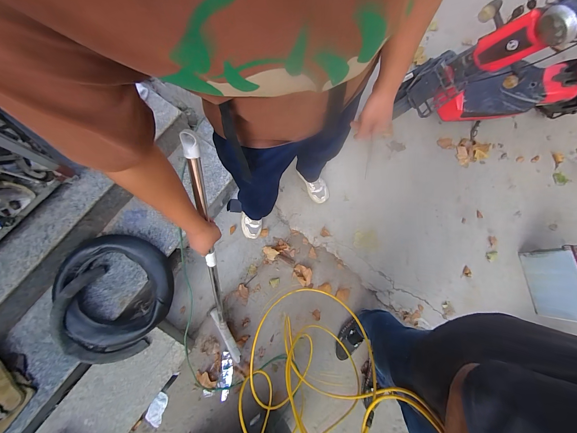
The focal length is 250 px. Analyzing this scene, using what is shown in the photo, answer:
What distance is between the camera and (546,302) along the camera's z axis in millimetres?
1238

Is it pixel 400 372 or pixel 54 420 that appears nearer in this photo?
pixel 400 372

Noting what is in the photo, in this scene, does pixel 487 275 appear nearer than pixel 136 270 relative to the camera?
No

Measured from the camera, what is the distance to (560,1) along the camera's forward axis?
72.9 cm

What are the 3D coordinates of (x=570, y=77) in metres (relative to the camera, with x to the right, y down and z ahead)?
(1.377, -0.677, 1.212)

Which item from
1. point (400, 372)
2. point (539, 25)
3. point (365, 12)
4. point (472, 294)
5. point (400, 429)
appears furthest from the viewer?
point (472, 294)

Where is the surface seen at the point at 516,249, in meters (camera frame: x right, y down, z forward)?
(1.270, 0.182, 1.383)

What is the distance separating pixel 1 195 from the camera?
2.787 ft

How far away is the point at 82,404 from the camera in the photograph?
96.9 cm

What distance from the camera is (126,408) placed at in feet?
3.289

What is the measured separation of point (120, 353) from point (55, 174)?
0.733 m

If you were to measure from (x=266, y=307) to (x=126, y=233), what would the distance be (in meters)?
0.748

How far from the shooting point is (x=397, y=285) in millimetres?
1322

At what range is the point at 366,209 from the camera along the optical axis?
4.597 feet

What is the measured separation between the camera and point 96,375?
101.0 centimetres

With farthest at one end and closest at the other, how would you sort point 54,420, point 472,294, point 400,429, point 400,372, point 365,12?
1. point 472,294
2. point 400,429
3. point 54,420
4. point 400,372
5. point 365,12

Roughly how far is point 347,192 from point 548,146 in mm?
1324

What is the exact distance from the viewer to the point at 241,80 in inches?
8.27

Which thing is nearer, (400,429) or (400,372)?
(400,372)

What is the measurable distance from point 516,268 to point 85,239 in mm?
2144

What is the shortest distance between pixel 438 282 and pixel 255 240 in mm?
998

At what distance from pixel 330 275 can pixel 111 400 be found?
3.554ft

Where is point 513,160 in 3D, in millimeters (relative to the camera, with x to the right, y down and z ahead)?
(1384, -344, 1526)
